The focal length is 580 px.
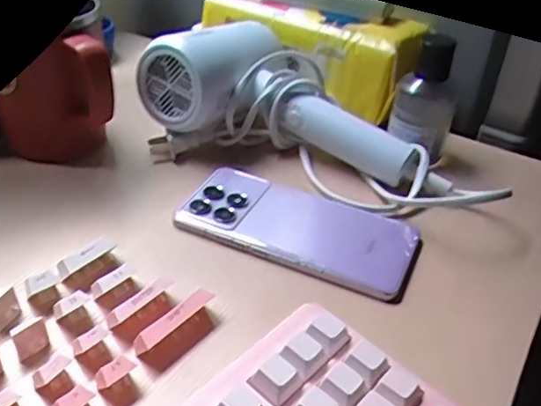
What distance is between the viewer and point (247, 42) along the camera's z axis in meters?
0.472

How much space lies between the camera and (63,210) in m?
0.409

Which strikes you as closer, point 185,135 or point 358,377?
point 358,377

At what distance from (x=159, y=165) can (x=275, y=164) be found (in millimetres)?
92

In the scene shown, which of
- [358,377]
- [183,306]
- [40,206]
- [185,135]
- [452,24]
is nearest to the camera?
[358,377]

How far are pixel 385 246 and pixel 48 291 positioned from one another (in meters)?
0.208

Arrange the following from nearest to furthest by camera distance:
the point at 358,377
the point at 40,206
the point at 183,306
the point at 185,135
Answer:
the point at 358,377 < the point at 183,306 < the point at 40,206 < the point at 185,135

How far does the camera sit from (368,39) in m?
0.457

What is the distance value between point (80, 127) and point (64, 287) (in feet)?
0.403

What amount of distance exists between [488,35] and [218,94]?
0.236 metres

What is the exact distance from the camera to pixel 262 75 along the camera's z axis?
0.469m

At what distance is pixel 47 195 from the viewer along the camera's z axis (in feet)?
1.360

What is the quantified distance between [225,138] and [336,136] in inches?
3.48

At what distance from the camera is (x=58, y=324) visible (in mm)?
317

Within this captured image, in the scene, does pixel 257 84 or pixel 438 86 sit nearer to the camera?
pixel 438 86

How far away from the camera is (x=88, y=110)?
1.300 feet

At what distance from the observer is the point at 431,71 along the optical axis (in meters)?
0.412

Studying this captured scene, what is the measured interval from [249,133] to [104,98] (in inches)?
4.71

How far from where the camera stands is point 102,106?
0.399 meters

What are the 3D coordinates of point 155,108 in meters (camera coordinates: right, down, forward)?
(-0.090, -0.073, 0.449)

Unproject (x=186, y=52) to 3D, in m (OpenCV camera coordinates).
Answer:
(-0.061, -0.109, 0.418)

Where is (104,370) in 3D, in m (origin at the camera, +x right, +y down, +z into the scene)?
(-0.080, 0.081, 0.277)

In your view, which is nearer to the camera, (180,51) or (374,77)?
(180,51)
